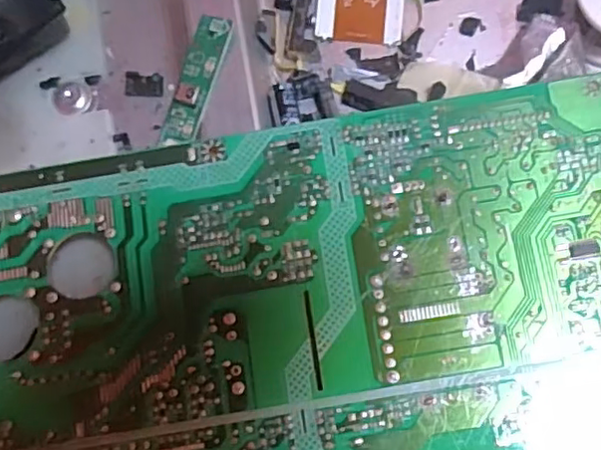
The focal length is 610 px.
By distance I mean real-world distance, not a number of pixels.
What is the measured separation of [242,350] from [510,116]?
127 mm

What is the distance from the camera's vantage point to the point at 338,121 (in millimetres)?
226

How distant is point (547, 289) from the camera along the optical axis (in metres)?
0.201

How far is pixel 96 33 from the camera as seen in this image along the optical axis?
10.19 inches

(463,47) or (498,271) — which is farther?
(463,47)

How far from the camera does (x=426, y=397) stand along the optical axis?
0.644ft

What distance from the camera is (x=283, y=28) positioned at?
9.90 inches

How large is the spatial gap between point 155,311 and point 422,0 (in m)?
0.163

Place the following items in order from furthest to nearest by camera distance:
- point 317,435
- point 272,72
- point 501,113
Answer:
point 272,72 → point 501,113 → point 317,435

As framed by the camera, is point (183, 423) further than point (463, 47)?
No

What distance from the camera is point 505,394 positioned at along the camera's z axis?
19.4cm

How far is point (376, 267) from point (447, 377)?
4.5 centimetres

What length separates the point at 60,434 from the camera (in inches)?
8.11

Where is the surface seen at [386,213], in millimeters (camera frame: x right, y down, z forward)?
(31, -4, 215)

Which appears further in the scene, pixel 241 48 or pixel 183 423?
pixel 241 48

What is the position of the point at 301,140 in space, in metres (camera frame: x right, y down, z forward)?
(0.001, -0.030, 0.225)

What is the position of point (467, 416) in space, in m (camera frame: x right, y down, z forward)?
(0.056, 0.064, 0.193)

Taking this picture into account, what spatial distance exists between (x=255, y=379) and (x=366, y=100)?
117 mm

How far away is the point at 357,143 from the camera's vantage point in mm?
223

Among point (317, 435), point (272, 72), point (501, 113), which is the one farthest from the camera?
point (272, 72)

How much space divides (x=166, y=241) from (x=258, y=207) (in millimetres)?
35

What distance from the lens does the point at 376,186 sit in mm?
218

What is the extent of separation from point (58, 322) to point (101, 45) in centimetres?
11.3
